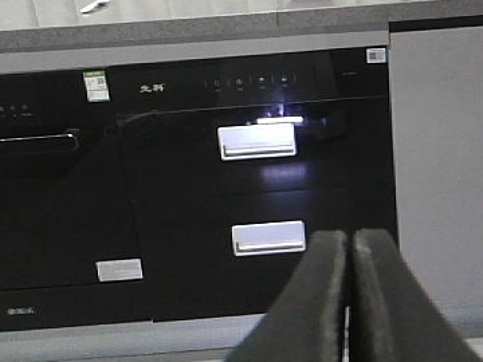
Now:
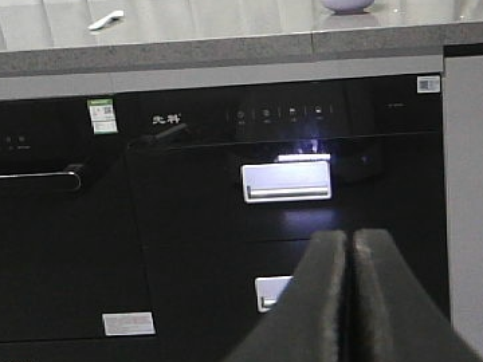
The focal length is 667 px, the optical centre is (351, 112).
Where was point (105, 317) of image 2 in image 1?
[98, 264]
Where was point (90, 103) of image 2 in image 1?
[85, 75]
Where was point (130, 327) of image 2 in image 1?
[121, 273]
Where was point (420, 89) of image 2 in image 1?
[369, 59]
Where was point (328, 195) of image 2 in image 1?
[293, 152]
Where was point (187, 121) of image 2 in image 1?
[170, 89]
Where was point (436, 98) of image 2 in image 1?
[383, 67]
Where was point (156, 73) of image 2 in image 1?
[143, 47]
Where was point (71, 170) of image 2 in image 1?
[69, 133]
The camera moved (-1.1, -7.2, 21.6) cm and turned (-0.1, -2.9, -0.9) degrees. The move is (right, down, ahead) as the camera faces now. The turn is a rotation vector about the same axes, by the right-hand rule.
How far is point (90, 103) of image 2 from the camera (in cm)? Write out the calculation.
Same point in image 1: (85, 75)
Lens distortion: small
Without the rotation = (85, 75) rotated by (0.1, 2.9, 0.9) degrees = (124, 71)
Disparity in x = 124 - 90 = 34 px
Pixels from centre = 124 - 351 = -227 px
Depth = (focal length * move right - pixels from centre * move ahead) / disparity = (667 * (-1.1) - (-227) * 21.6) / 34 = (-733.7 - (-4903.2)) / 34 = 4169.5 / 34 = 122.6 cm
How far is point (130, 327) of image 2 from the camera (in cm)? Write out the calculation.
Same point in image 1: (121, 273)
Lens distortion: small
Without the rotation = (121, 273) rotated by (0.1, 2.9, 0.9) degrees = (156, 266)
Disparity in y = 266 - 327 = -61 px
Pixels from centre = 266 - 112 = 154 px
Depth = (focal length * move down - pixels from centre * move ahead) / disparity = (667 * (-7.2) - 154 * 21.6) / (-61) = (-4802.4 - 3326.4) / (-61) = -8128.8 / (-61) = 133.3 cm
